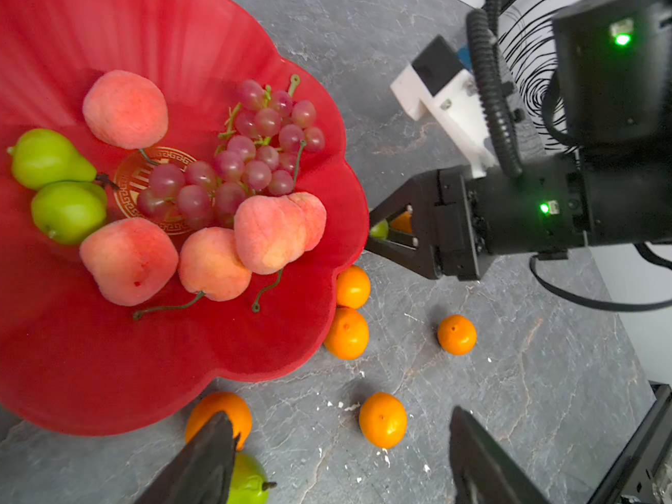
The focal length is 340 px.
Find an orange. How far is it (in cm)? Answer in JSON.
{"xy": [382, 410], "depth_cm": 22.9}
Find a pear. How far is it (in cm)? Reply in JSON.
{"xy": [47, 161], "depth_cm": 17.2}
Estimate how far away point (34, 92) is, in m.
0.19
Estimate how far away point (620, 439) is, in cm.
42.9
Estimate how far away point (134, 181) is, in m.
0.22
